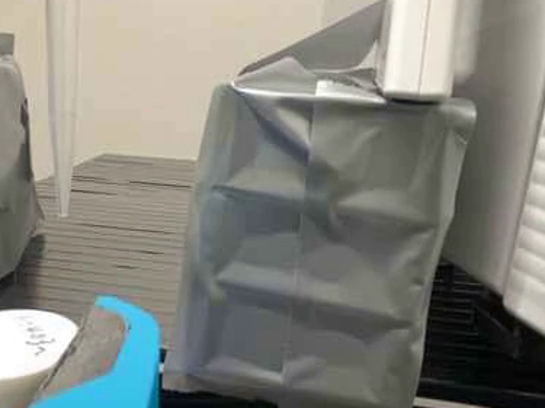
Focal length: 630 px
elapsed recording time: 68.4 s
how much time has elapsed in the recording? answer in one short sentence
68.4 seconds have elapsed.

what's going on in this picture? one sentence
a crinkled silvery-grey pouch stands near a dark ridged surface, with a white object at its top edge, a clear tapered tube to the left and a blue-edged item holding something white in the lower left corner.

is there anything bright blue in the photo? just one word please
yes

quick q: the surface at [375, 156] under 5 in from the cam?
No.

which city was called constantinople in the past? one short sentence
istanbul was once called constantinople.

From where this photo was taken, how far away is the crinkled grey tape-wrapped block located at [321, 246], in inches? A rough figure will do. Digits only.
9

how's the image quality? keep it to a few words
a bit soft and grainy

